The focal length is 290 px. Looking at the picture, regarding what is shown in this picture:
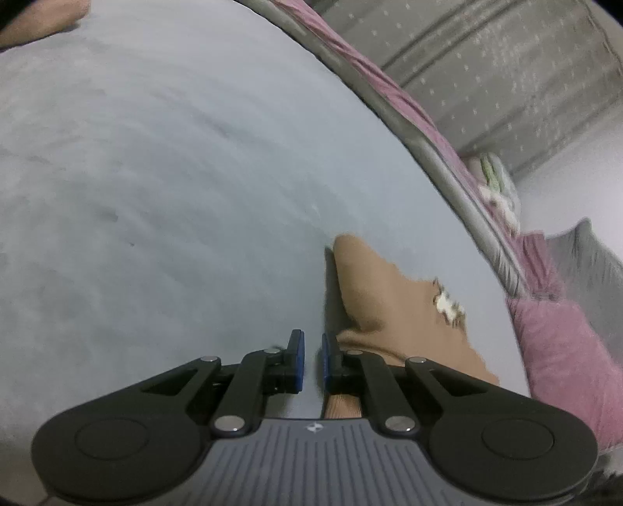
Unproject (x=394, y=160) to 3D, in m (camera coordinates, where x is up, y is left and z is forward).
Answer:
(0.255, -0.188, 0.629)

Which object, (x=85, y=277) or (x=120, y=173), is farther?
(x=120, y=173)

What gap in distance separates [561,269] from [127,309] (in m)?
1.687

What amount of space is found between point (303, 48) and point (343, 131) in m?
0.492

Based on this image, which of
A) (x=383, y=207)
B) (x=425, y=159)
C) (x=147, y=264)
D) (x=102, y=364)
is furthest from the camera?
(x=425, y=159)

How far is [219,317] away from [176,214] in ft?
0.232

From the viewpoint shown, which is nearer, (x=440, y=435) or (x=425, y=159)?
(x=440, y=435)

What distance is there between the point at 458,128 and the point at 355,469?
7.842 feet

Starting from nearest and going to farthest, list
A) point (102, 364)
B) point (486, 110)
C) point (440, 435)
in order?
point (440, 435) < point (102, 364) < point (486, 110)

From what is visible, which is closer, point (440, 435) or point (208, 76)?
point (440, 435)

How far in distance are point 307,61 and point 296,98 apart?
0.338 m

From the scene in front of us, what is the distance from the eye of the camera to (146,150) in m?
0.167

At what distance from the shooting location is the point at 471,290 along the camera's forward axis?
56.2 centimetres

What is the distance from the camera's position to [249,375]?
0.280 ft

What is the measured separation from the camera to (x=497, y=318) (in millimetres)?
645

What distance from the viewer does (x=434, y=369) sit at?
87mm

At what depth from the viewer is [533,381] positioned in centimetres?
62.9

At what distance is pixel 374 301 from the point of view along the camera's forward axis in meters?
0.211

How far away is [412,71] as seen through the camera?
1.672 m

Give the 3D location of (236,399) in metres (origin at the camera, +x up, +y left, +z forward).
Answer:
(-0.035, 0.021, 0.069)

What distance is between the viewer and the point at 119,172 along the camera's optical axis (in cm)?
14.5

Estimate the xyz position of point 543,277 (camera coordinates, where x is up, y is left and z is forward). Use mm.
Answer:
(-42, -1066, 1035)

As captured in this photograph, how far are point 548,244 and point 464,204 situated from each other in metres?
0.964
